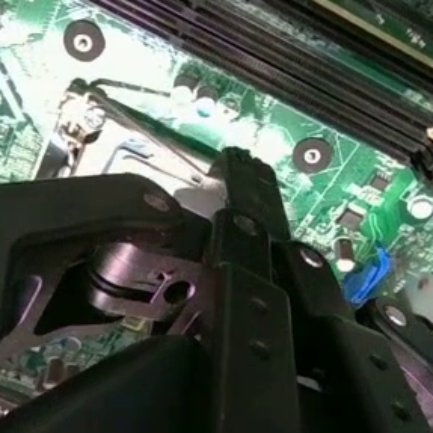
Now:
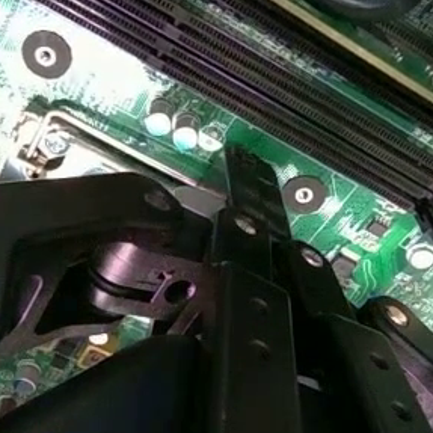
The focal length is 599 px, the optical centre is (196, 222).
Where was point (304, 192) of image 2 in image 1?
[312, 153]
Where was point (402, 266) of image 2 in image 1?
[404, 217]
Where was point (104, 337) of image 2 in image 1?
hidden
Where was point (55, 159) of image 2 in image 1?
[93, 133]
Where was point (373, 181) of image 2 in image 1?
[372, 139]
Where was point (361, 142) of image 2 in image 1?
[358, 103]
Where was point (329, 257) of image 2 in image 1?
[338, 212]
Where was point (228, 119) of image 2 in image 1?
[242, 90]
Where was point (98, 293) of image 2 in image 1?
on the gripper
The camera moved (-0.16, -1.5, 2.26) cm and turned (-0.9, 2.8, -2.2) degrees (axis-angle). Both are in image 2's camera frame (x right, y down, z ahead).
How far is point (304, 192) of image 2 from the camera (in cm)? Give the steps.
Same point in image 1: (312, 153)
Lens distortion: small
Corrected for the turn = (312, 153) rotated by (0.9, -2.8, 2.2) degrees = (285, 148)
Shift in y = 148 - 192 = -44 px
Pixels from centre = 148 - 222 = -74 px
Depth = (focal length * move down - pixels from centre * move ahead) / shift = (599 * (-1.5) - (-74) * 2.26) / (-44) = (-898.5 - (-167.24)) / (-44) = -731.26 / (-44) = 16.6 cm
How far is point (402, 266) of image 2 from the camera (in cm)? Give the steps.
Same point in image 1: (404, 217)
Lens distortion: small
Corrected for the turn = (404, 217) rotated by (0.9, -2.8, 2.2) degrees = (372, 215)
Shift in y = 215 - 266 = -51 px
Pixels from centre = 215 - 222 = -7 px
Depth = (focal length * move down - pixels from centre * move ahead) / shift = (599 * (-1.5) - (-7) * 2.26) / (-51) = (-898.5 - (-15.82)) / (-51) = -882.68 / (-51) = 17.3 cm
